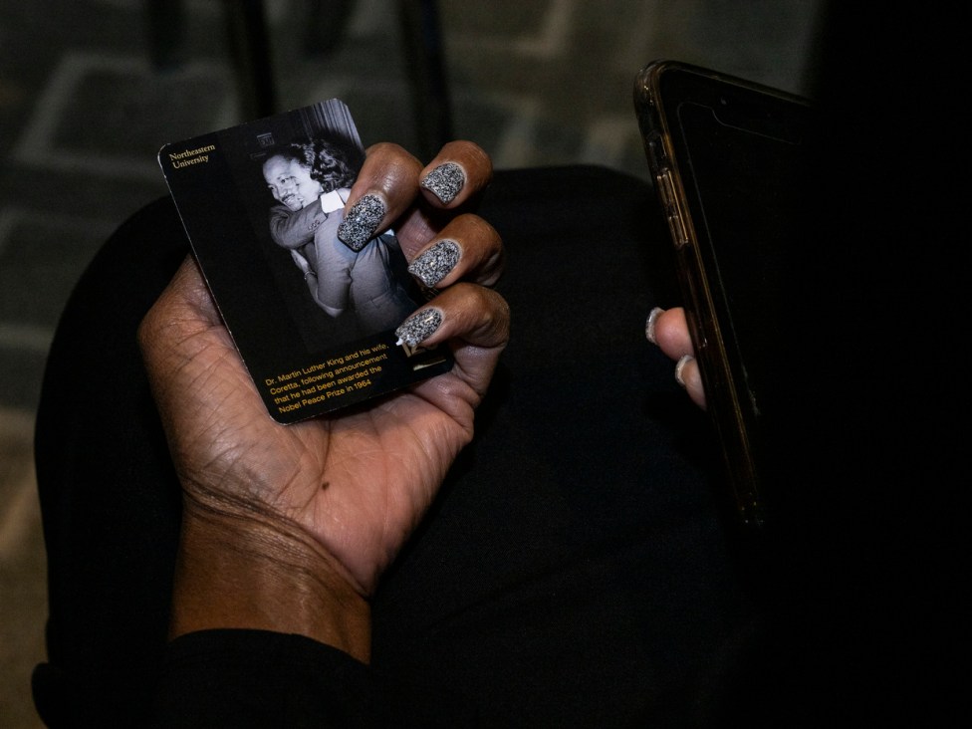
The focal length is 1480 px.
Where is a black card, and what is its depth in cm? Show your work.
Position in the image: (297, 262)
Opposite edges: (233, 128), (361, 400)
Size in the image = √((361 - 233)² + (400 - 128)²) = 301 px
True size ≈ 8.5 cm
Distance from the camera = focal length · true size / size in the image = 1480 · 8.5 / 301 = 41.8 cm
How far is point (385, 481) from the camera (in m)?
0.43
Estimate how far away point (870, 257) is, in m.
0.34
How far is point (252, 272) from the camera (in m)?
0.42
